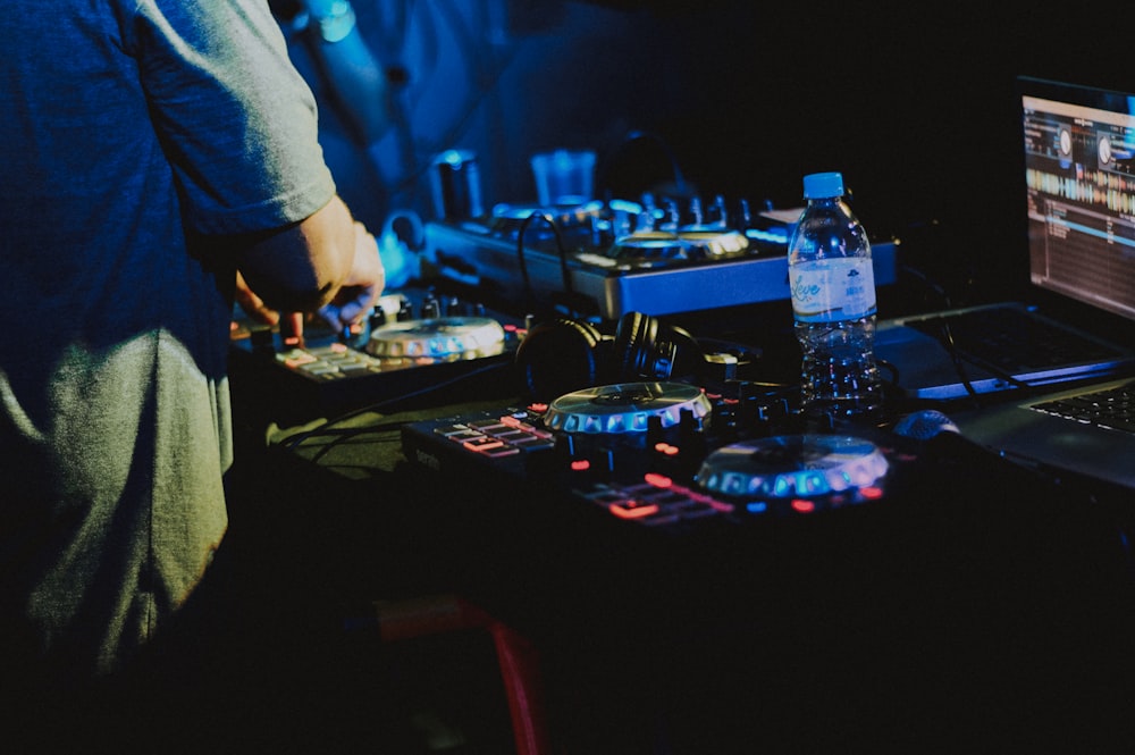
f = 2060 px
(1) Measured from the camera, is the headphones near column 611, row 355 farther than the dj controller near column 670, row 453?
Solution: yes
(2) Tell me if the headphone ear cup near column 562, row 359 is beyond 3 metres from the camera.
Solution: no
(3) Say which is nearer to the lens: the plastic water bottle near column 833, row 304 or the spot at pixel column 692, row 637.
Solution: spot at pixel column 692, row 637
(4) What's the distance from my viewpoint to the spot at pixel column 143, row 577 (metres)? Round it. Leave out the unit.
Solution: 1.79
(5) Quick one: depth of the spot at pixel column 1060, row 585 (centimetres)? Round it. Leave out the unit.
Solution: 154
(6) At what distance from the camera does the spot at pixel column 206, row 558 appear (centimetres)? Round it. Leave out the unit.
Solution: 183
